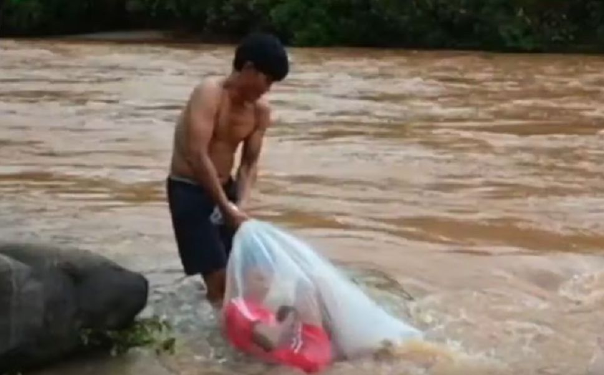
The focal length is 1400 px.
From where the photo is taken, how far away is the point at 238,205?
20.3 feet

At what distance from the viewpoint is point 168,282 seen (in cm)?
707

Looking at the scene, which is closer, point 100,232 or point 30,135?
point 100,232

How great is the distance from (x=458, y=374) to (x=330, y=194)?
4821 mm

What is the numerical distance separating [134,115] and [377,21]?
53.8 ft

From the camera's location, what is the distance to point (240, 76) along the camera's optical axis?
5773mm

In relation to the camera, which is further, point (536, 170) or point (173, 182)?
point (536, 170)

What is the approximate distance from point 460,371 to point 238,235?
3.40 feet

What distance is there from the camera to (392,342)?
5.66 meters

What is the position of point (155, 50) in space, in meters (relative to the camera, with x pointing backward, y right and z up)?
(-28.83, -3.02, 2.82)

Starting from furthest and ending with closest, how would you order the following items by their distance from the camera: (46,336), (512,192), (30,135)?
(30,135) → (512,192) → (46,336)

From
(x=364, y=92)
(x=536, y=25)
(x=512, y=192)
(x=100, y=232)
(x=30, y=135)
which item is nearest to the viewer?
(x=100, y=232)

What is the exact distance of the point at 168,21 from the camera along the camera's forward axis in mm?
38031

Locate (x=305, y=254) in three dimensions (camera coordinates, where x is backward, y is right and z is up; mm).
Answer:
(-5578, 14, -266)

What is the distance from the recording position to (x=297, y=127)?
1480 cm

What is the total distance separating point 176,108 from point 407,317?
1069 cm

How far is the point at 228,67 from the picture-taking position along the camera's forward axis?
78.3 feet

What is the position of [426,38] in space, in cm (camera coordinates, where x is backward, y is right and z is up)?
(-3095, 275, 328)

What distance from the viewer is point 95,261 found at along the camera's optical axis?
550 centimetres

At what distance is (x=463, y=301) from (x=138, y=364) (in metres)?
1.91

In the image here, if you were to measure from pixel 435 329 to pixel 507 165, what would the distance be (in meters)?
6.00

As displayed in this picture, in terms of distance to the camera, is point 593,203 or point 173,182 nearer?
point 173,182

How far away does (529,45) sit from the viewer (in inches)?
1177
